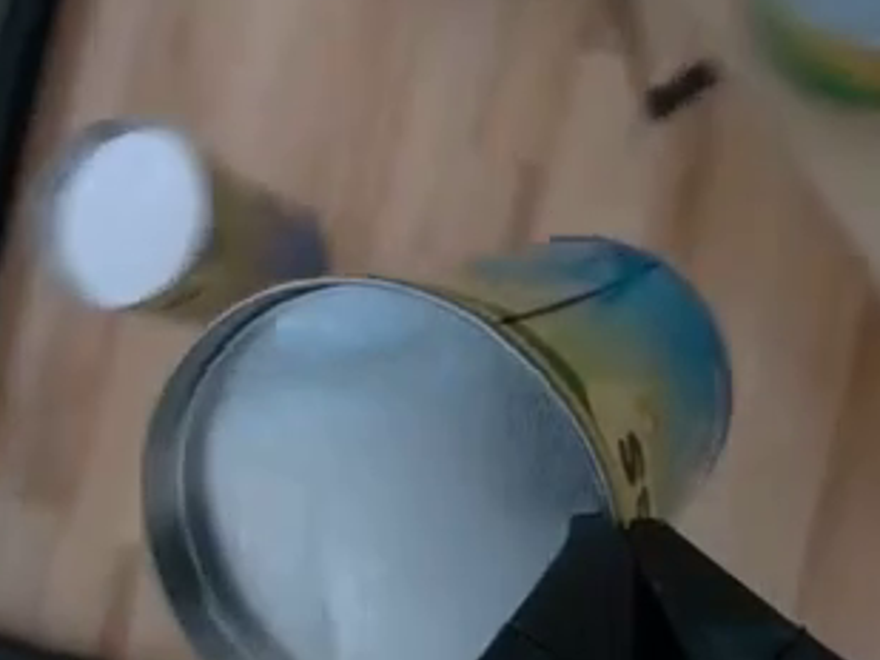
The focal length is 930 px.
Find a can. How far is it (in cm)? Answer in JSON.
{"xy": [172, 237], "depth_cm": 31.3}
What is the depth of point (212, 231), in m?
0.313
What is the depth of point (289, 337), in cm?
12.6
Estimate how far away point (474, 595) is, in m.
0.128
